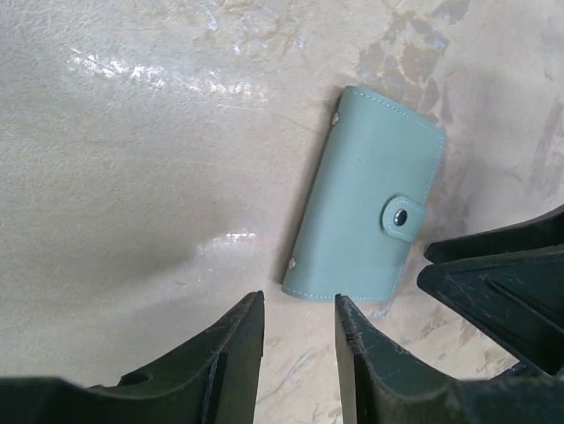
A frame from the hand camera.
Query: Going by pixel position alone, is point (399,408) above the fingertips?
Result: no
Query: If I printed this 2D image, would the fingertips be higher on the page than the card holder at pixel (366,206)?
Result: no
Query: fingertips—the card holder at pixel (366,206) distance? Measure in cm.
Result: 6.7 cm
